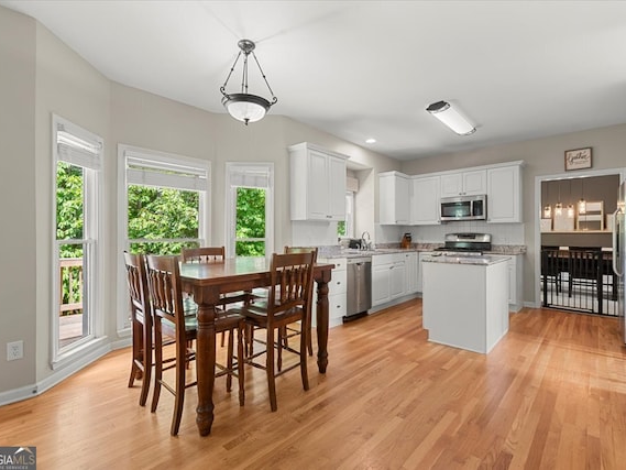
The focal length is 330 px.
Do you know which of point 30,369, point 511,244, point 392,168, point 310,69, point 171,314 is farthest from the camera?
point 392,168

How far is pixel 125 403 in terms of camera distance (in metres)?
2.29

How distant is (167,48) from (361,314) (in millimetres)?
3821

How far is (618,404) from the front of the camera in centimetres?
223

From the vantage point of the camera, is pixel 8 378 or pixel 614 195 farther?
pixel 614 195

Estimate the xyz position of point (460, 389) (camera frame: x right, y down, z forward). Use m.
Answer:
(1.11, 1.16, 2.47)

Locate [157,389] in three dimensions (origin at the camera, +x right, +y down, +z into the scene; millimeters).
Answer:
(-1004, 999, 2155)

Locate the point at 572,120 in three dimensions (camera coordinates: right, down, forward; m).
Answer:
(3.44, -1.52, 4.32)

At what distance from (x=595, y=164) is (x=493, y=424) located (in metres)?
4.52

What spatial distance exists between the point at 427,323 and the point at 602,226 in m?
6.51

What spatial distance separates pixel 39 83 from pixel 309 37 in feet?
6.67

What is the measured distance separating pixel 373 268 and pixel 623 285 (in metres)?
2.74

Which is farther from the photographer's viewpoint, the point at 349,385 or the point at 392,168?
the point at 392,168

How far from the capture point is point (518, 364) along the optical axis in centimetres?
292

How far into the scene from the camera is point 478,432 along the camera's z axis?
1.93m

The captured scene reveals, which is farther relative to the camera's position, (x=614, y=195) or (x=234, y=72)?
(x=614, y=195)

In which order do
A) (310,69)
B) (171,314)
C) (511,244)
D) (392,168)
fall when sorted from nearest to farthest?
1. (171,314)
2. (310,69)
3. (511,244)
4. (392,168)

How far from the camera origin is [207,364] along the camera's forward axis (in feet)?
6.39

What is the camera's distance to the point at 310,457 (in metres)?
1.73

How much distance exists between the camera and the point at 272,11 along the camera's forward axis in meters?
2.26

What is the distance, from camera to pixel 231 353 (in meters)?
2.51

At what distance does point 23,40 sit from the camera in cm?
237

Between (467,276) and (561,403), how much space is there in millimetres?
1306
